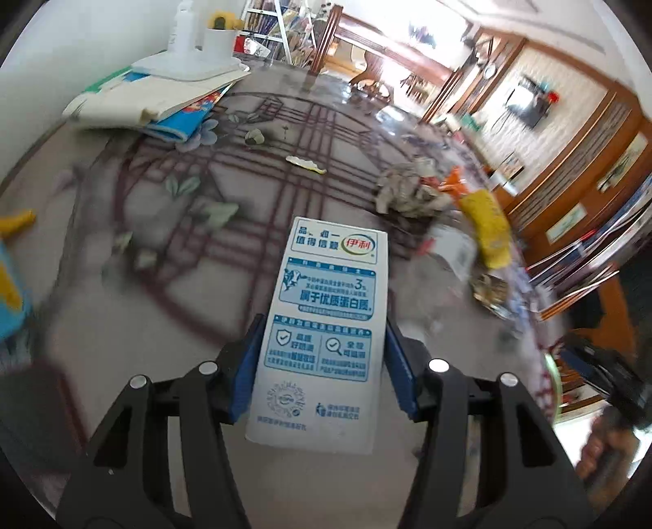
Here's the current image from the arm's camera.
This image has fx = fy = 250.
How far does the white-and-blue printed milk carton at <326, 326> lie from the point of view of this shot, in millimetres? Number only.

101

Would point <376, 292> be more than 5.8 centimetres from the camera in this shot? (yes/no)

Yes

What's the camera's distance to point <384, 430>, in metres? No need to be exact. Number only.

0.15

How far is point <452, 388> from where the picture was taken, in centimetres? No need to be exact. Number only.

6

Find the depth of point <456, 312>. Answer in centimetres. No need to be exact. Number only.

24

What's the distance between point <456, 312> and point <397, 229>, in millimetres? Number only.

117

